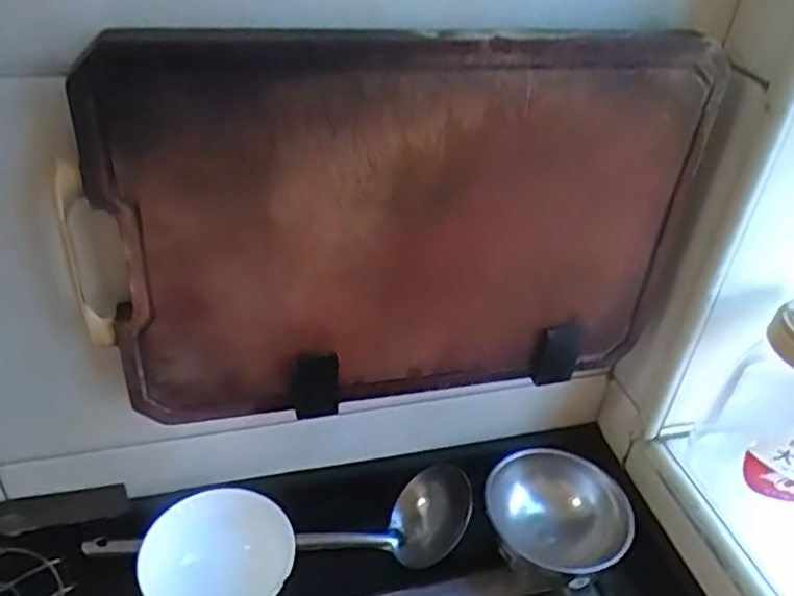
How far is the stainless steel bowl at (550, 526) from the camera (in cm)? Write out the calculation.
Edge pixels: (487, 517), (635, 517)
Actual span ≈ 12.6 cm
Span in the image = 635 - 487 = 148 px
Focal length ≈ 690 px
Distance from the camera = focal length * actual span / span in the image = 690 * 12.6 / 148 = 58.7 cm
